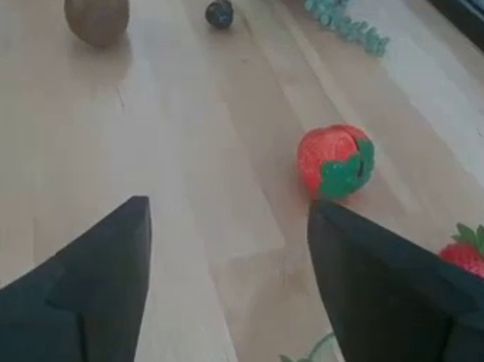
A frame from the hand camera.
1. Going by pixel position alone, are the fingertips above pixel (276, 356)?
Yes.
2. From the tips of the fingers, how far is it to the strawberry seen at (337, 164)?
approx 17.4 centimeters
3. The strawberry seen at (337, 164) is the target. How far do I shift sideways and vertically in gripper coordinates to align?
It's 7.8 centimeters right and 4.2 centimeters down.
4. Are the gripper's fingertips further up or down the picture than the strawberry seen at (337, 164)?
In the picture, the gripper's fingertips appear further down.
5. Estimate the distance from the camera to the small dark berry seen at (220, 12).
Depth: 39.3 centimeters.
